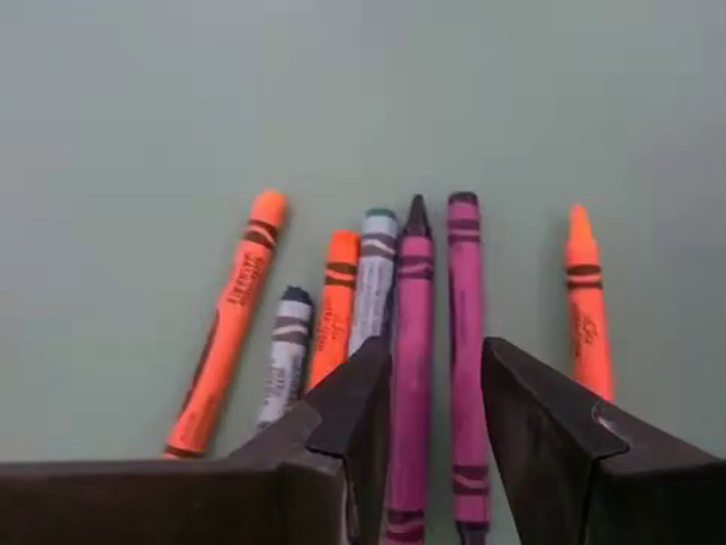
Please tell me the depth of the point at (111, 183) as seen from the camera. 14.3 centimeters
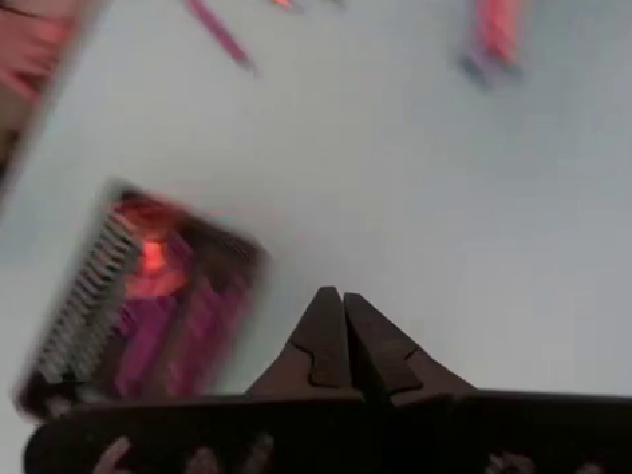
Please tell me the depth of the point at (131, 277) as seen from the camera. 29.9 centimeters
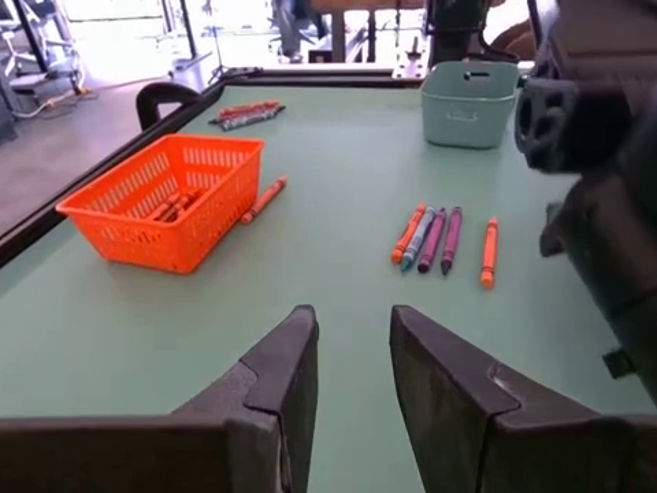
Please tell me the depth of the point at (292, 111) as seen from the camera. 64.1 centimeters
